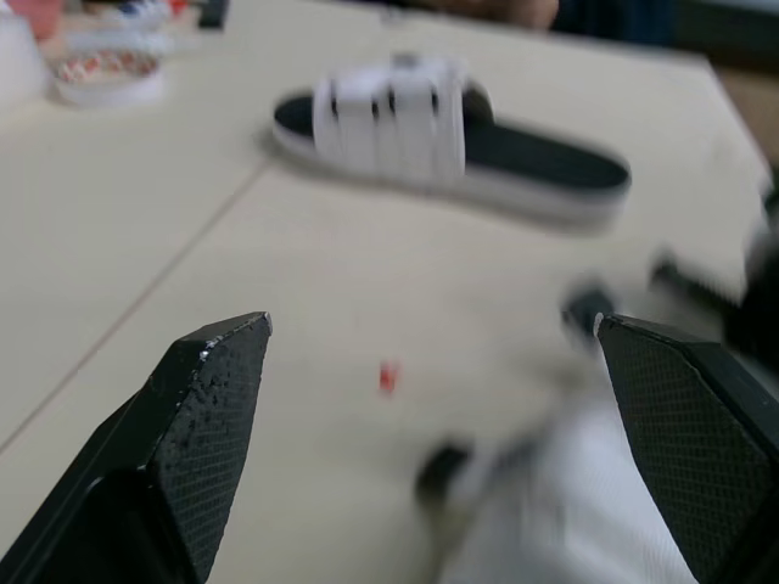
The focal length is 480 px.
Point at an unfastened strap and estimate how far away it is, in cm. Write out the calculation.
Position in the image: (387, 121)
Endpoints: (313, 119), (463, 121)
Span in the image = sqrt((463 - 313)**2 + (121 - 119)**2) = 150 px
Real span ~ 9.7 cm
Distance from the camera = focal length * real span / span in the image = 480 * 9.7 / 150 = 31.0 cm
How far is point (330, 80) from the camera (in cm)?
32.3
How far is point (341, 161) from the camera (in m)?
0.32
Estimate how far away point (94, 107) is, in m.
0.40
